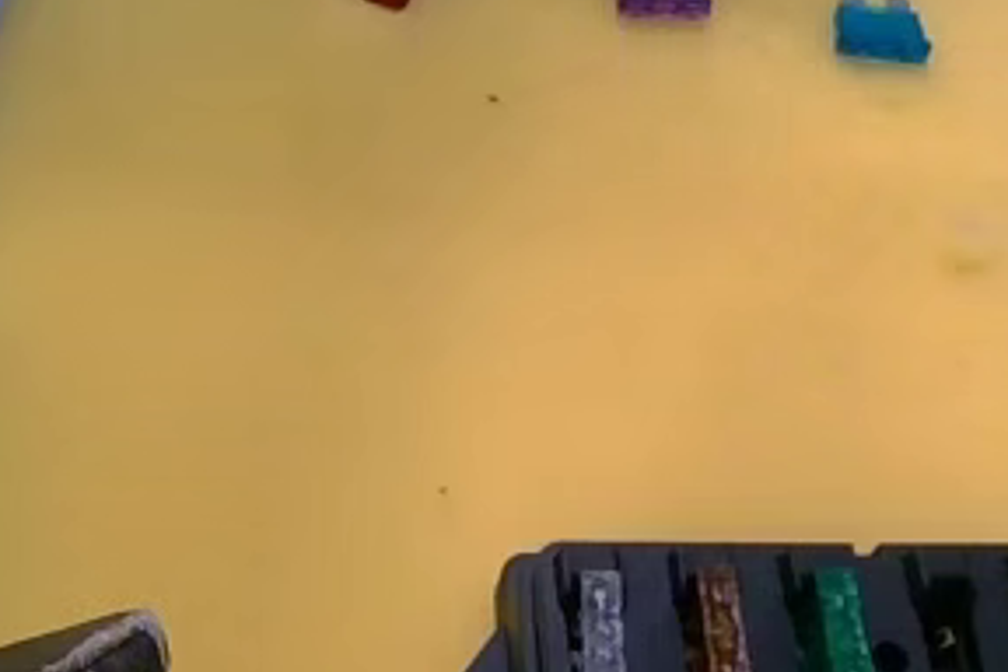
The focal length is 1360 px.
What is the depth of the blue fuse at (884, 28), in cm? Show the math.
Actual span ~ 1.9 cm
Edges: (833, 25), (924, 32)
Span in pixels = sqrt((924 - 833)**2 + (32 - 25)**2) = 91 px
Depth = focal length * actual span / span in pixels = 1360 * 1.9 / 91 = 28.4 cm
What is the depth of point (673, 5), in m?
0.27
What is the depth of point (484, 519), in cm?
21.2
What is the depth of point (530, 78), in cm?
26.2
